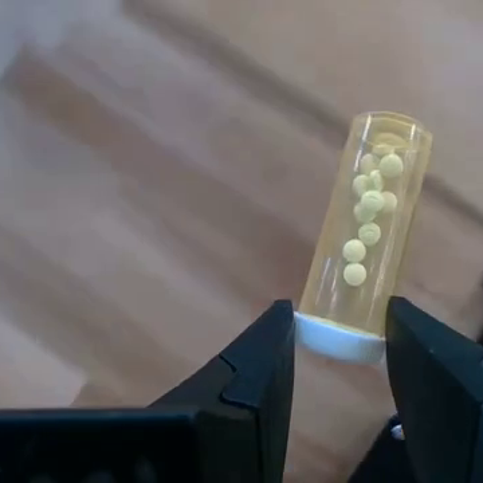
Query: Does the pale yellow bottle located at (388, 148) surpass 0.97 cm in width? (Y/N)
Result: Y
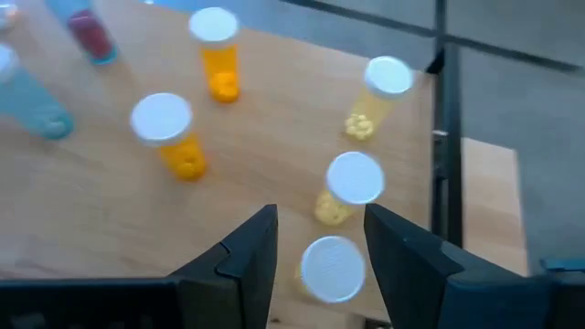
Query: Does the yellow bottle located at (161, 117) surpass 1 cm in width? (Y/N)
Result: Y
